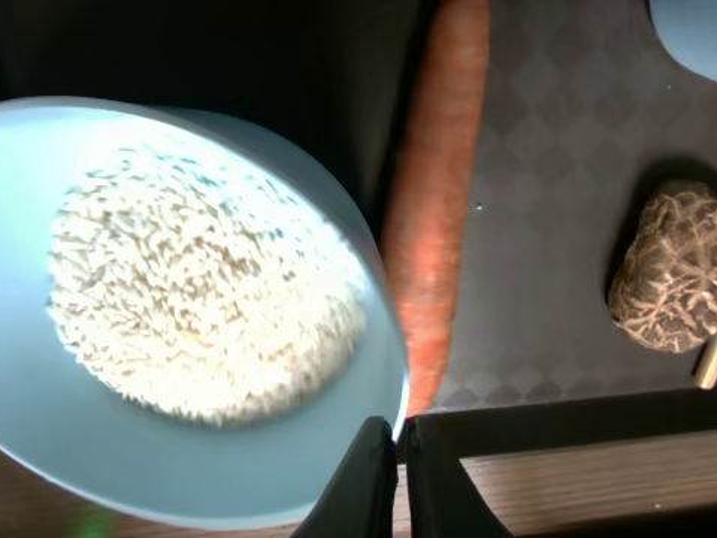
If the wrist camera were remounted upside down, on which side of the rice would the gripper show up in its photos, right or left?

left

With the camera turning rightward, would whatever is at the centre of the current view leave the shot later or earlier than the rice?

later

Should a centred tool travel away from or towards the left side of the frame to grab the light-blue bowl at (x=188, y=475)?

towards

